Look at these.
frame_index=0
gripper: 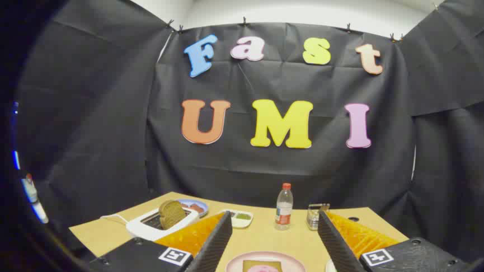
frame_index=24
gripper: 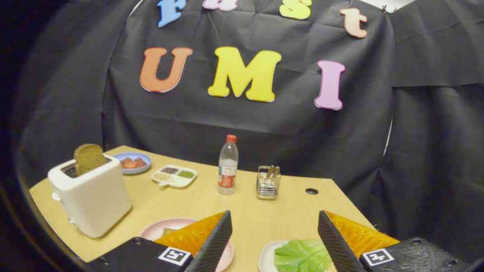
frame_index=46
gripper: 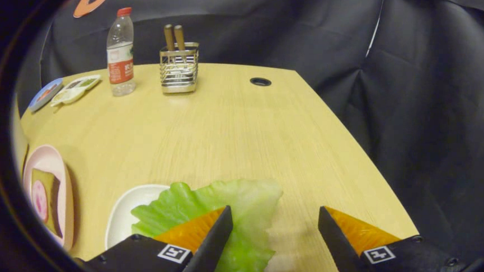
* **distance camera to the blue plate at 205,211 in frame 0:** 28.6 in
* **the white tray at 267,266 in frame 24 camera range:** 10.4 in
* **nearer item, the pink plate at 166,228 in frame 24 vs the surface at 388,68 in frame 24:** the pink plate at 166,228 in frame 24
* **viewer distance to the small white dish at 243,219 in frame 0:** 27.2 in
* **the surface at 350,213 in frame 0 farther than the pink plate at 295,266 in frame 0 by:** 13.3 in
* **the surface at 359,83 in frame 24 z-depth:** 31.3 in
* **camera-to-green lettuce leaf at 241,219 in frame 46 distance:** 5.9 in
